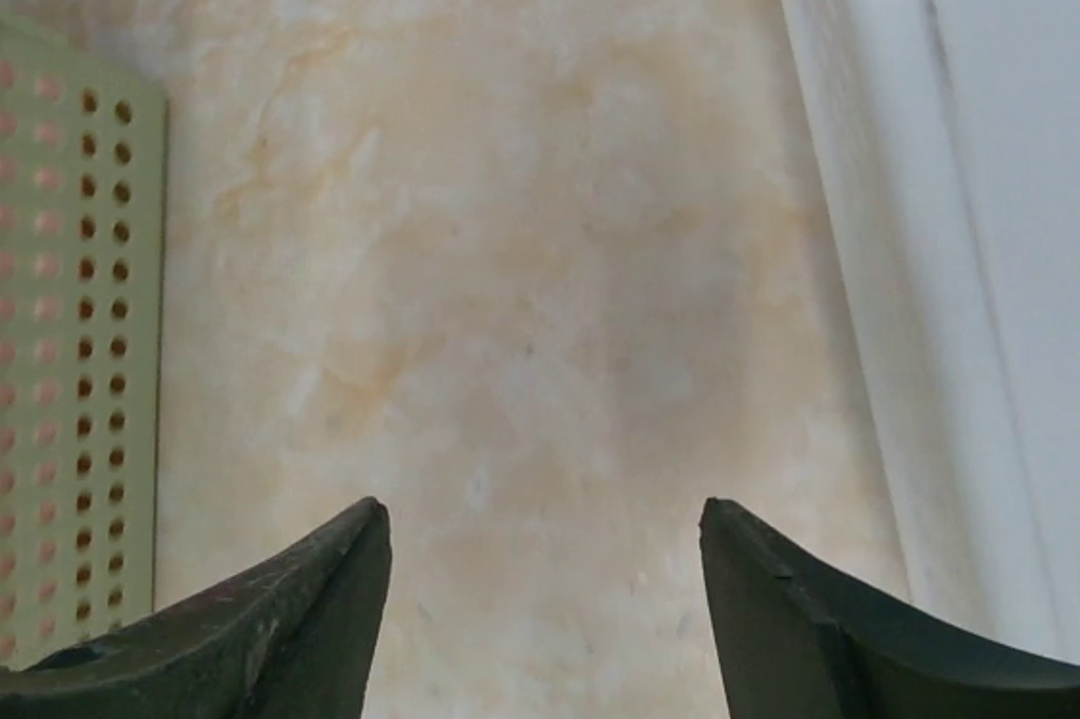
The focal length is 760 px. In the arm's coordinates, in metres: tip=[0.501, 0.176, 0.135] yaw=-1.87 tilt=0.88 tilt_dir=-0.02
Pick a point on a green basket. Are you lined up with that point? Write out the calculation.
Green basket: at (58, 154)
Where the gripper would land if lowered vertically: (660, 457)
Gap right in the picture ≈ -0.200 m
Gap up in the picture ≈ 0.104 m
Picture right, in the arm's axes = (cos(yaw), sin(yaw)) = (cos(-1.87), sin(-1.87)) = (-0.295, -0.956)
Picture up, in the arm's axes = (-sin(yaw), cos(yaw)) = (0.956, -0.295)
Move = gap right × picture right + gap up × picture up = -0.200 × (-0.295, -0.956) + 0.104 × (0.956, -0.295) = (0.158, 0.161) m
Target = tip + move = (0.501, 0.176) + (0.158, 0.161) = (0.659, 0.337) m
Length of the move = √(0.158² + 0.161²) = 0.226 m
Lined up (within 0.02 m)? 0.226 ≥ 0.02, so no
